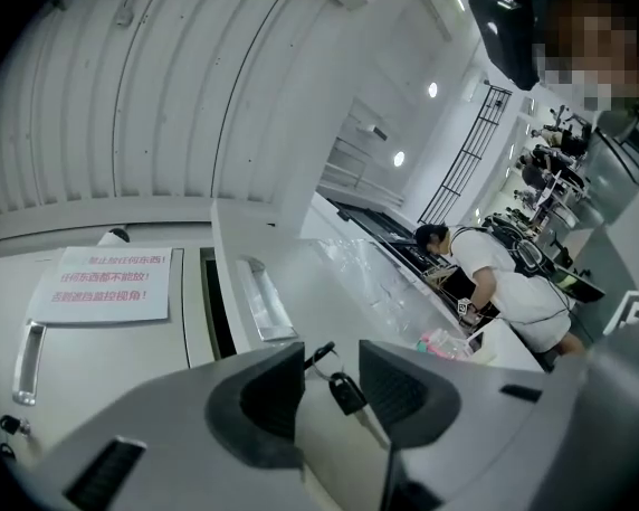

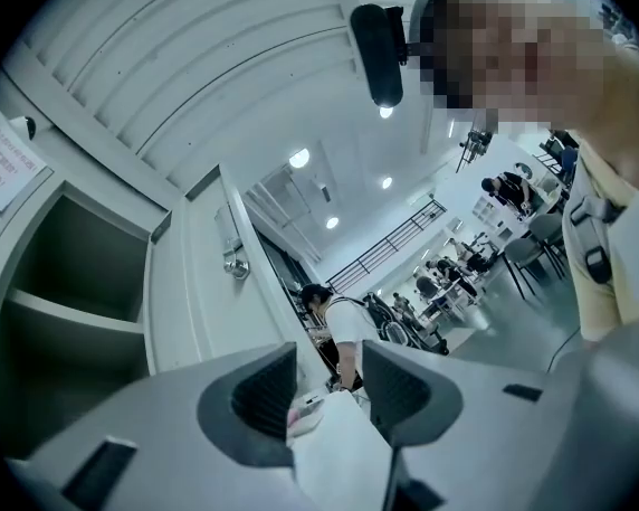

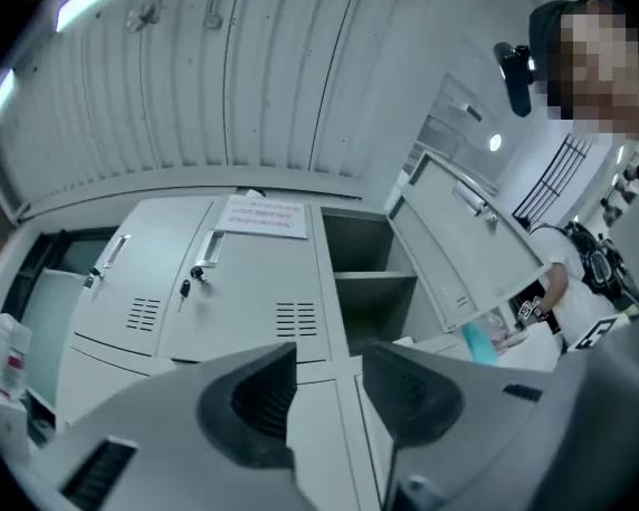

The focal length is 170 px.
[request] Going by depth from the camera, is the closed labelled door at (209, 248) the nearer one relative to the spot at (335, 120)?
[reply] Yes.
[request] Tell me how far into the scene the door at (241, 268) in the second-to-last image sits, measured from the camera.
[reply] Looks like 0.183 m.
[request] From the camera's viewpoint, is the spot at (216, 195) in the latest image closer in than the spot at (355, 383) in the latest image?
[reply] No.
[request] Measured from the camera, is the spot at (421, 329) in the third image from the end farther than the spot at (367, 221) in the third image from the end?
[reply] No.
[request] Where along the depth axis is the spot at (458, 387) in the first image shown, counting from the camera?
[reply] Its depth is about 0.040 m.
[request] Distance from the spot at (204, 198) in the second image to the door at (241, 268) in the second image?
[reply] Looks like 0.232 m.
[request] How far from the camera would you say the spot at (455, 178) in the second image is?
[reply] 4.436 m from the camera.
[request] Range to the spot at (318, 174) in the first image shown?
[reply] Around 1.259 m.
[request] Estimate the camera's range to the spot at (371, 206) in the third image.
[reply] That's 1.565 m.
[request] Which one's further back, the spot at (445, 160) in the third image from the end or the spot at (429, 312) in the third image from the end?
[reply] The spot at (445, 160) in the third image from the end.
